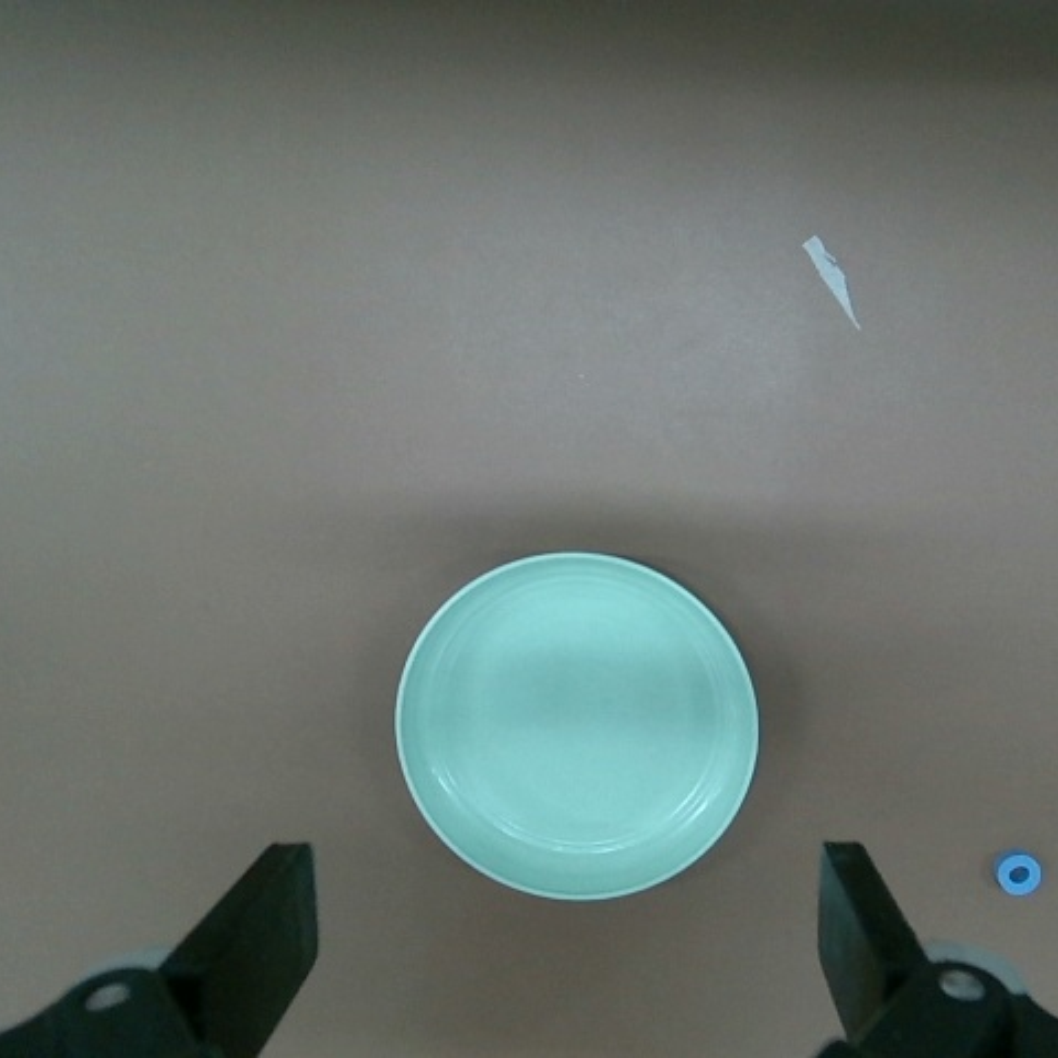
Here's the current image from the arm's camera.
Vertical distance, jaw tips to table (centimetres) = 31.6
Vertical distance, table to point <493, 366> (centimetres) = 0.0
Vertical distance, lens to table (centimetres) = 47.0
